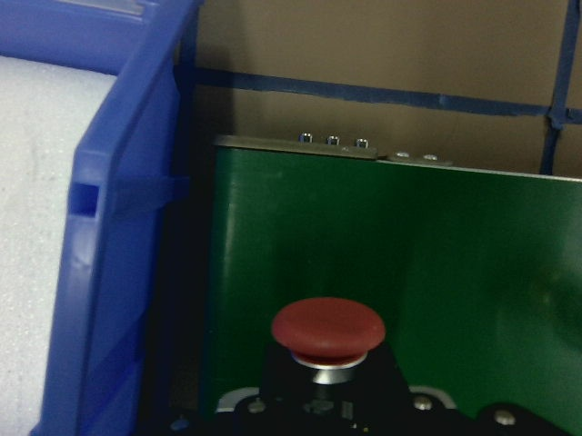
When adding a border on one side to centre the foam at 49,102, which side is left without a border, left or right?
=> right
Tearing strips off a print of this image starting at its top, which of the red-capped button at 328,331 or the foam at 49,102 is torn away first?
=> the foam
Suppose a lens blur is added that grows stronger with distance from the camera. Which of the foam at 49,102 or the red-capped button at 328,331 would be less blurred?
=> the red-capped button
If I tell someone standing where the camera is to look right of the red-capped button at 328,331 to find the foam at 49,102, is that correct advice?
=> no
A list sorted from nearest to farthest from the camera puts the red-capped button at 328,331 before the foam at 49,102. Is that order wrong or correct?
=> correct
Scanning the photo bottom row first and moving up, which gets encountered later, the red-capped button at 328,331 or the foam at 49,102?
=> the foam
